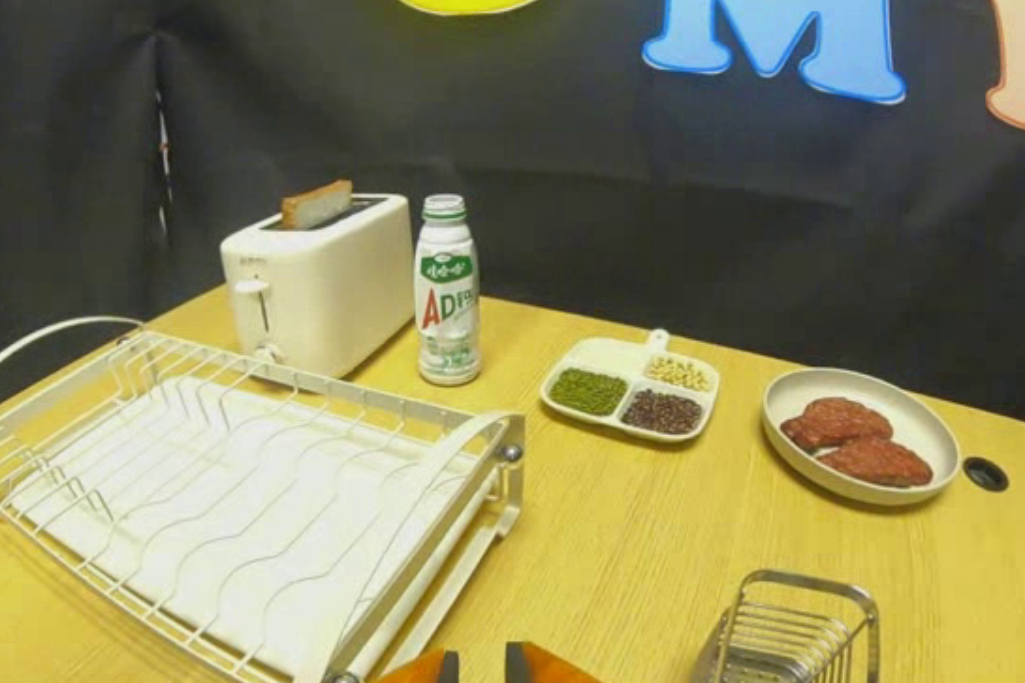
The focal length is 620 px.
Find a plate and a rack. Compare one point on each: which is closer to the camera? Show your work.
Plate: pixel (612, 356), depth ≈ 63.1 cm
Rack: pixel (277, 503), depth ≈ 42.7 cm
Comparison: 42.7 < 63.1
Closer: rack
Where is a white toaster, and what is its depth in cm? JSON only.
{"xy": [318, 281], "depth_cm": 51.9}
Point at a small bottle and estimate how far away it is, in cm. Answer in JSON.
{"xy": [444, 243], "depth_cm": 51.3}
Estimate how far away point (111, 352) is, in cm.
50.9
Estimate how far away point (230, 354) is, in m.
0.520
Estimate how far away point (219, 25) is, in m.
0.744
